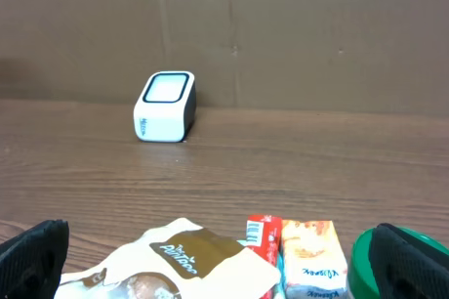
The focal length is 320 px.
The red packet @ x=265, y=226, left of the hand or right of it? right
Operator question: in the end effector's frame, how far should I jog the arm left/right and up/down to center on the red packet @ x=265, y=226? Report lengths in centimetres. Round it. right: 4 centimetres, down: 15 centimetres
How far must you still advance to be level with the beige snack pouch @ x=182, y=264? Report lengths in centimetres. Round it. 12 centimetres
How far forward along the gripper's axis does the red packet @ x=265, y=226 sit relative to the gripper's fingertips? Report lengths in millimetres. 165 millimetres
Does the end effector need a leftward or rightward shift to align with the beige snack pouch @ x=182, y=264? left
